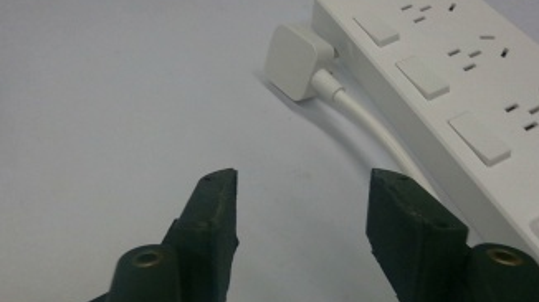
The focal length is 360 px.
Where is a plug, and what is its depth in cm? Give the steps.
Location: (301, 55)
Endpoints: (282, 90), (311, 29)
Size in pixels = sqrt((311 - 282)**2 + (90 - 29)**2) = 68 px
Real size ~ 3.8 cm
Distance = focal length * real size / size in pixels = 360 * 3.8 / 68 = 20.1 cm
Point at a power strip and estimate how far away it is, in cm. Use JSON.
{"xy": [508, 127], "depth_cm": 17.2}
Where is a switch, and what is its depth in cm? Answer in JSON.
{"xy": [432, 86], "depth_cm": 18.7}
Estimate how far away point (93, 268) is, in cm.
17.7
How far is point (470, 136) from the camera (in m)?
0.171
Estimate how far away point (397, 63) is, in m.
0.196
